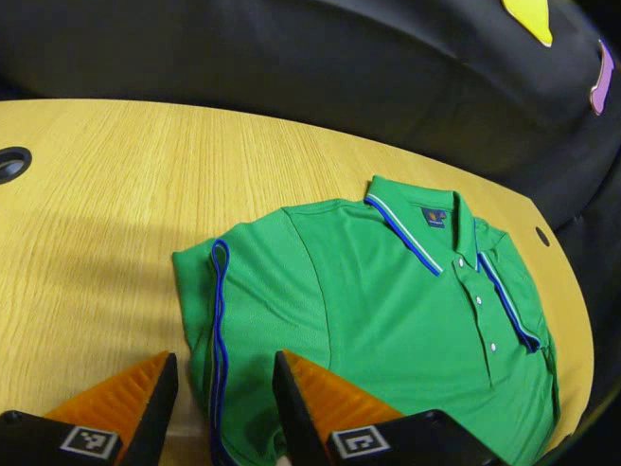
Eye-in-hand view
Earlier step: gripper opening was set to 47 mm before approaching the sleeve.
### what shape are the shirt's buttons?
small and round

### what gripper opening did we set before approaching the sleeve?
47 mm

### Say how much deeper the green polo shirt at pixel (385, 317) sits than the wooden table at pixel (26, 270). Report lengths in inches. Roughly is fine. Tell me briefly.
It's 3 inches deeper.

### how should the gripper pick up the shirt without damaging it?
pinch the fabric gently, lift slowly

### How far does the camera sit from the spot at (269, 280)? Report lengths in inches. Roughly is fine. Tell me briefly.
The spot at (269, 280) sits about 7 inches away.

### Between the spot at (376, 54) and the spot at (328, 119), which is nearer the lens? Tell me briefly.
The spot at (376, 54) is closer.

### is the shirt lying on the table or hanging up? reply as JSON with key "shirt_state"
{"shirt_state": "lying on the table"}

